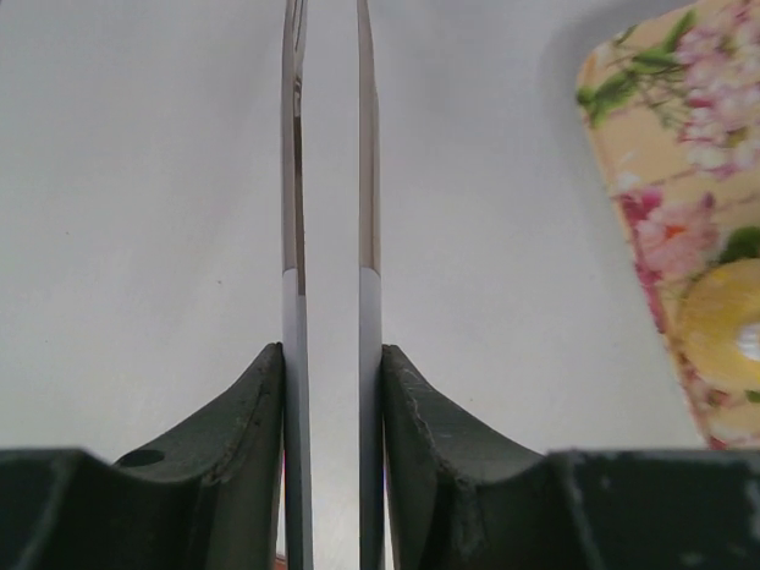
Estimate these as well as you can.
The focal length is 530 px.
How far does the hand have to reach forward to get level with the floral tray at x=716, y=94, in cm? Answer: 12.5 centimeters.
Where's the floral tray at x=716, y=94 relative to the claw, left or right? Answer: Right.
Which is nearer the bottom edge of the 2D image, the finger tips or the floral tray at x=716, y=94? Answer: The finger tips.
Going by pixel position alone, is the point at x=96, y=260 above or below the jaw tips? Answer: Above.
